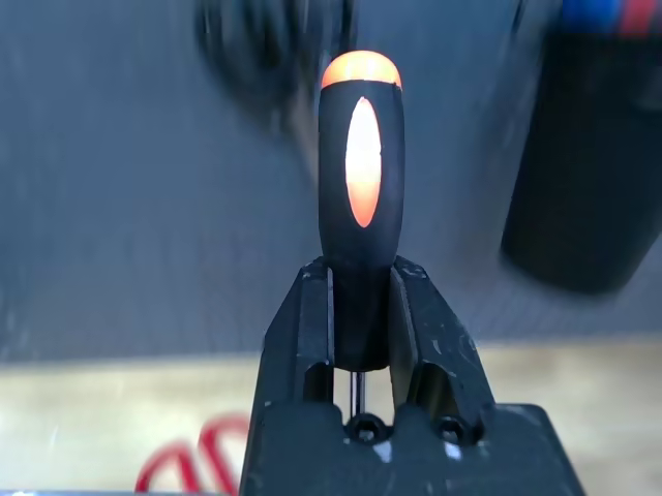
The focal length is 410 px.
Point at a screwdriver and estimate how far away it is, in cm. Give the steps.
Pixel: (362, 119)
Edges: (319, 223), (400, 223)
Size in pixels = 400 − 319 = 81 px
Physical size ≈ 2.1 cm
Depth = focal length × physical size ÷ size in pixels = 410 × 2.1 ÷ 81 = 10.6 cm
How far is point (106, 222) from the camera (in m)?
0.250
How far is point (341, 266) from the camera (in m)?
0.108
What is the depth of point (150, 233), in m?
0.260
